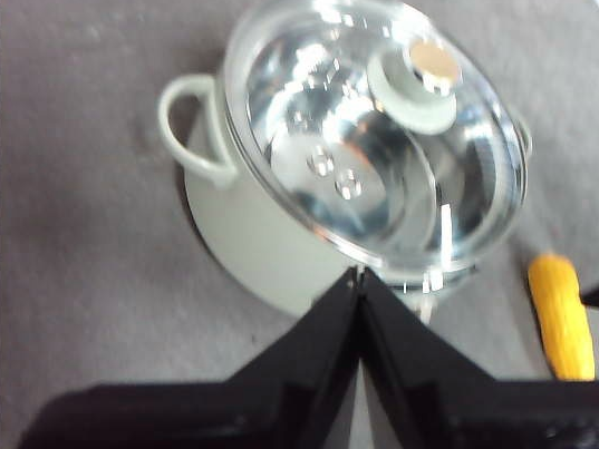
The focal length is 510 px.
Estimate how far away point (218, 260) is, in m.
0.393
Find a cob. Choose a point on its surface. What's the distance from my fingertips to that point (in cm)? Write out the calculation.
Where the fingertips would meet: pixel (358, 284), depth ≈ 13.3 cm
Cob: pixel (560, 313), depth ≈ 48.7 cm
Forward = object depth - fingertip depth = 48.7 - 13.3 = 35.4 cm
Right of the fingertips ≈ 19.3 cm
Down from the fingertips ≈ 9.9 cm
Distance = √(forward² + right² + down²) = √(35.4² + 19.3² + 9.9²) = 41.5 cm
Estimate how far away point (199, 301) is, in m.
0.373
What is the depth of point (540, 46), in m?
0.771
